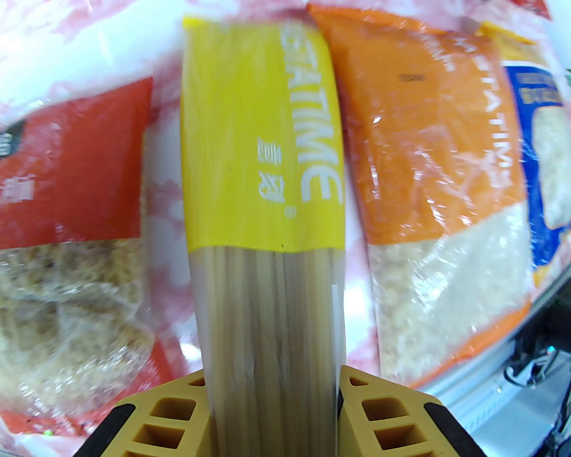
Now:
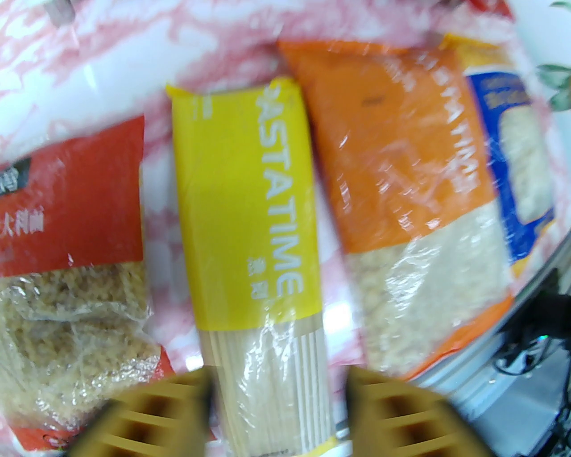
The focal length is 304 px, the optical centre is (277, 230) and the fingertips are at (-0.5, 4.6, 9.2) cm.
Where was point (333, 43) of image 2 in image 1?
[368, 13]
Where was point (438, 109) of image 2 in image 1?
[478, 95]
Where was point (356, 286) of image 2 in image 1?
[377, 281]
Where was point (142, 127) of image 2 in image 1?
[149, 89]
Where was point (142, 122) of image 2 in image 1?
[151, 83]
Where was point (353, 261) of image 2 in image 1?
[376, 253]
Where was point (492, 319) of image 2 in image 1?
[508, 327]
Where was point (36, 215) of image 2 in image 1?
[26, 183]
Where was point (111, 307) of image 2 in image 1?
[102, 288]
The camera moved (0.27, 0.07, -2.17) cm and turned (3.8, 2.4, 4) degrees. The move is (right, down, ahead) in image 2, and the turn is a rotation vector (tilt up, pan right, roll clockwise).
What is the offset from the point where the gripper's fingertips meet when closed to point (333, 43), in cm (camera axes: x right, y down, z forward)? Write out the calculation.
In image 1: (368, 13)
Lens distortion: small
With the camera's turn undone = (368, 13) rotated by (-3.8, -2.4, -4) degrees = (337, 39)
Parallax in x = 337 - 333 = 4 px, too small to triangulate
Depth: about 17.7 cm
Right of the camera: about 3.9 cm
Down from the camera: about -13.0 cm
Offset = (right, down, depth) - fingertips = (3.9, -13.0, 17.7) - (-0.5, 4.6, 9.2) = (4.4, -17.6, 8.5) cm
Between the fingers? no
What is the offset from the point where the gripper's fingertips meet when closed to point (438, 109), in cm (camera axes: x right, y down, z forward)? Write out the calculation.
In image 1: (478, 95)
Lens distortion: small
With the camera's turn undone = (478, 95) rotated by (-3.8, -2.4, -4) degrees = (446, 109)
Parallax in x = 446 - 438 = 8 px, too small to triangulate
Depth: about 17.6 cm
Right of the camera: about 11.3 cm
Down from the camera: about -8.5 cm
Offset = (right, down, depth) - fingertips = (11.3, -8.5, 17.6) - (-0.5, 4.6, 9.2) = (11.8, -13.1, 8.4) cm
Between the fingers? no
